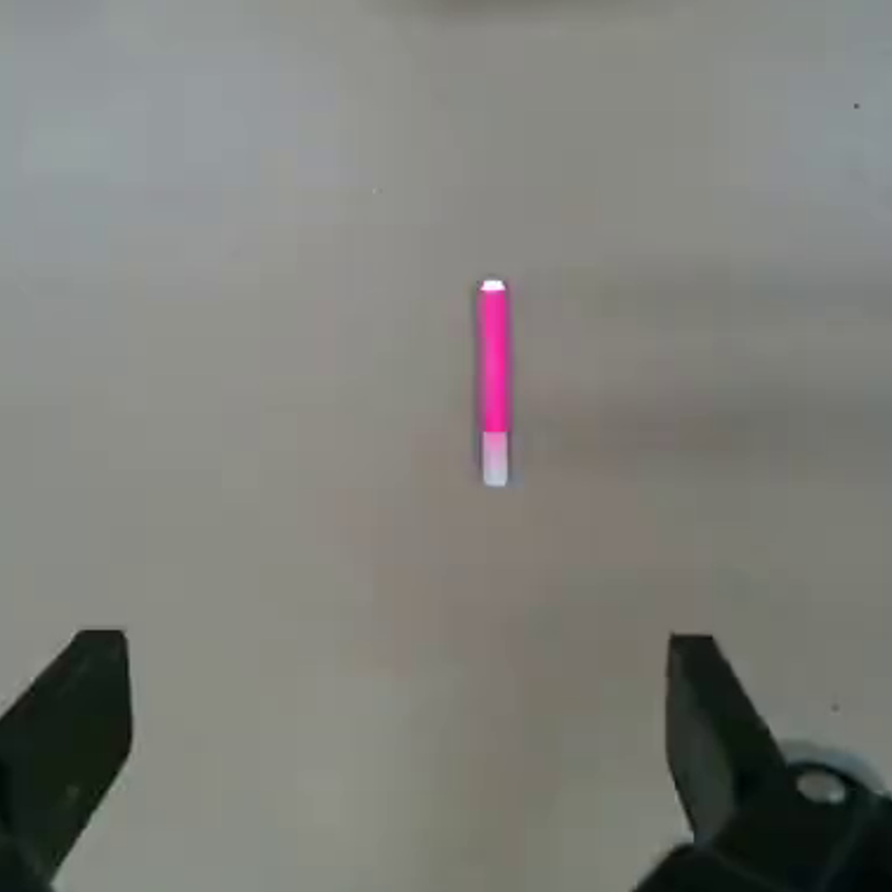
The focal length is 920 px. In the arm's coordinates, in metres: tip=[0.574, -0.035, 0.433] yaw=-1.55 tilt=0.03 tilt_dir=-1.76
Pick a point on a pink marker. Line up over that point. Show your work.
Pink marker: at (492, 291)
Spot straight below the gripper: (431, 340)
Error right in the picture: about 0.038 m
Error up in the picture: about 0.031 m
Picture right, in the arm's axes = (cos(yaw), sin(yaw)) = (cos(-1.55), sin(-1.55)) = (0.021, -1.000)
Picture up, in the arm's axes = (-sin(yaw), cos(yaw)) = (1.000, 0.021)
Move = error right * picture right + error up * picture up = 0.038 * (0.021, -1.000) + 0.031 * (1.000, 0.021) = (0.032, -0.037) m
Goal = tip + move = (0.574, -0.035) + (0.032, -0.037) = (0.606, -0.072) m
Distance to move = sqrt(0.032^2 + (-0.037)^2) = 0.049 m
Lined up before moving (within 0.02 m)? 0.049 >= 0.02, so no
